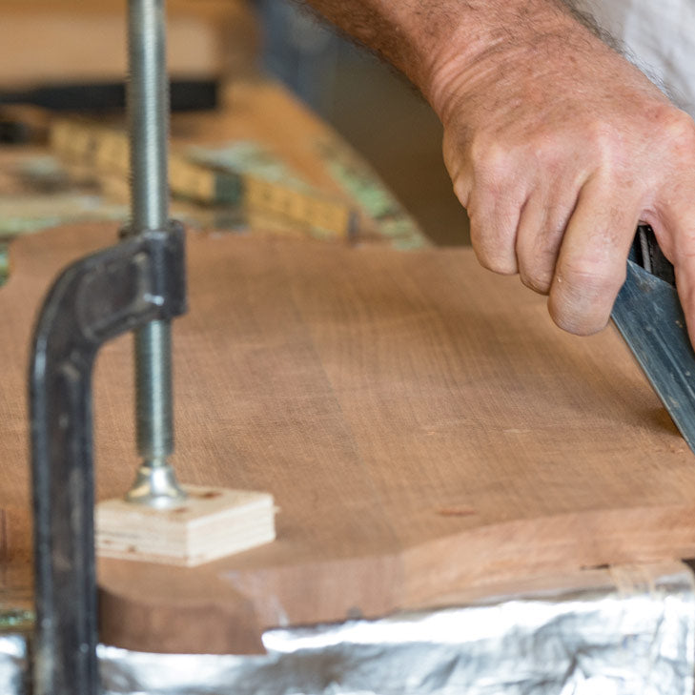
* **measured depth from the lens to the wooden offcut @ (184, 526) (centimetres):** 79.4
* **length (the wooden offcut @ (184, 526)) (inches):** 3.0
